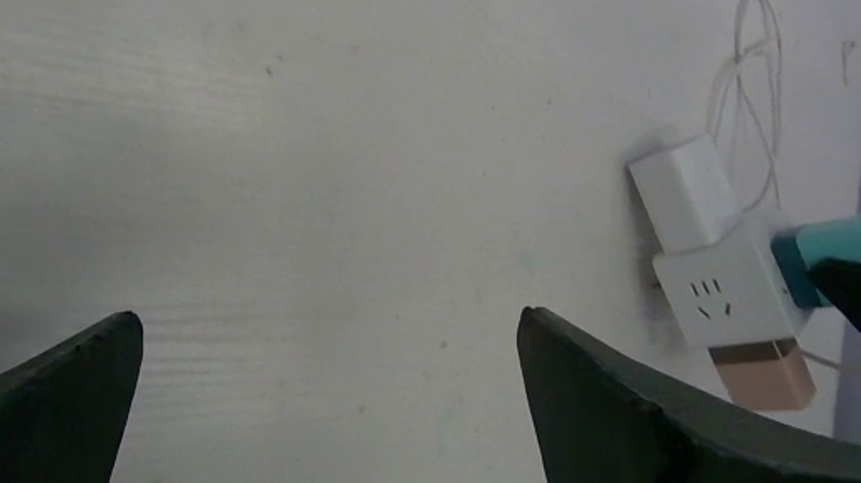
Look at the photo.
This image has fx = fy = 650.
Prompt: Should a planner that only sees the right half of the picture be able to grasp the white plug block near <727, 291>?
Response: yes

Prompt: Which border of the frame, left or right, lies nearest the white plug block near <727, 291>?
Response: right

